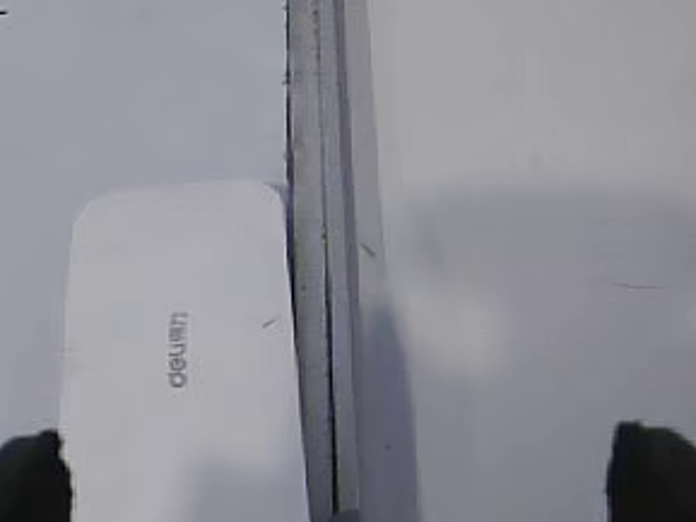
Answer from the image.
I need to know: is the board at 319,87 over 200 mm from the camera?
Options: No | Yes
Yes

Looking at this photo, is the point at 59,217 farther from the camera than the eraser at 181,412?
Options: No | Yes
Yes

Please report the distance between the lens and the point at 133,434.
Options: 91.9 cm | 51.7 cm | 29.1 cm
29.1 cm

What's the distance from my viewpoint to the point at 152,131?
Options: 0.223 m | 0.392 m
0.392 m

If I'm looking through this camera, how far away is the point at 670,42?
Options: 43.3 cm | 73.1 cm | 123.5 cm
43.3 cm

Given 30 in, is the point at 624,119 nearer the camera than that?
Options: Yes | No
Yes

